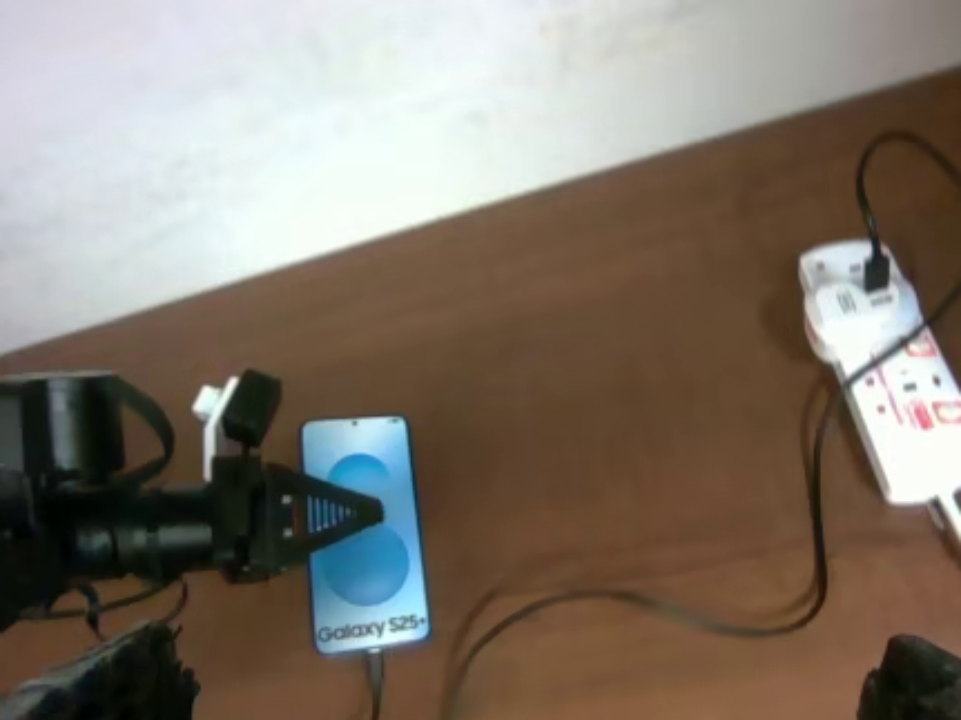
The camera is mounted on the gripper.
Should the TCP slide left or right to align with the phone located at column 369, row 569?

Left.

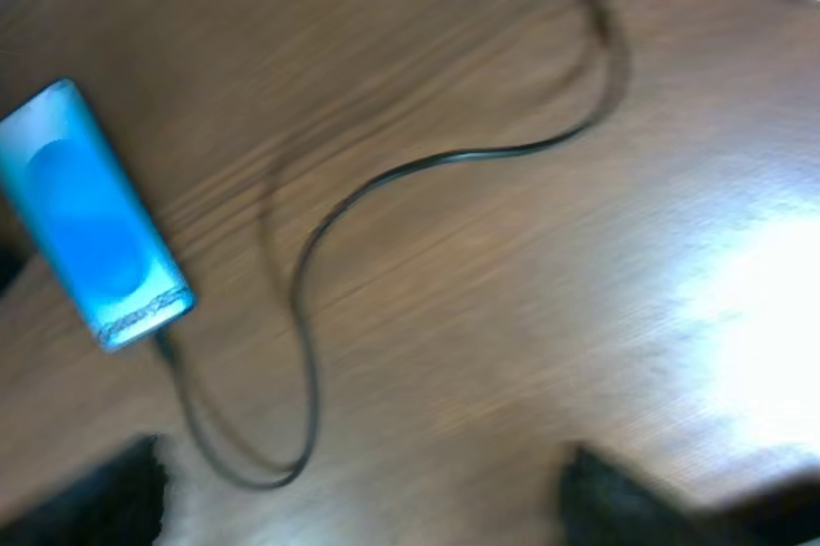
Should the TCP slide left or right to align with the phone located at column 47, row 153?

Left.

